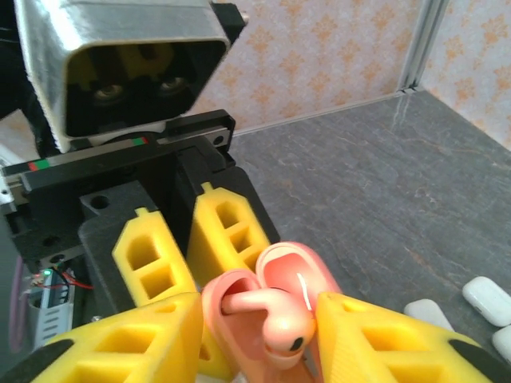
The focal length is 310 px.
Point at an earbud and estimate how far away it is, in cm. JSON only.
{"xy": [290, 323], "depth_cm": 8.6}
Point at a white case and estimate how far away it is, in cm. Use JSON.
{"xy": [483, 293], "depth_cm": 39.5}
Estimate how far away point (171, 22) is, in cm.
7.2
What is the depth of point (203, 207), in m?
0.12
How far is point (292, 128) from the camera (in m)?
0.69
